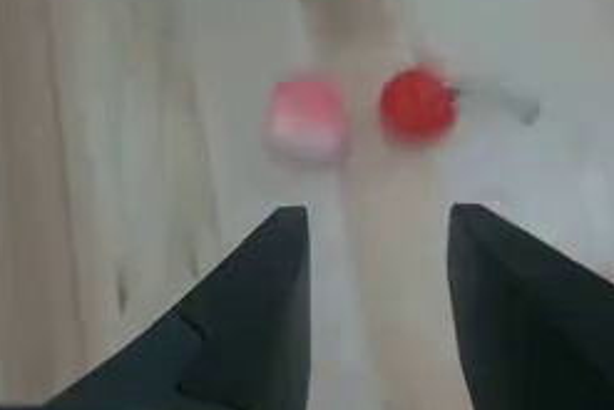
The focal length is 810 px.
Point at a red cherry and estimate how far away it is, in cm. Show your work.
Position in the image: (418, 95)
Opposite edges: (379, 103), (456, 103)
Span in the image = 456 - 379 = 77 px
True span ~ 2.6 cm
Distance from the camera = focal length * true span / span in the image = 810 * 2.6 / 77 = 27.4 cm
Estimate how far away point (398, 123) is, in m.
0.277
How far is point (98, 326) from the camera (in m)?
0.281
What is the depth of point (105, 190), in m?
0.295
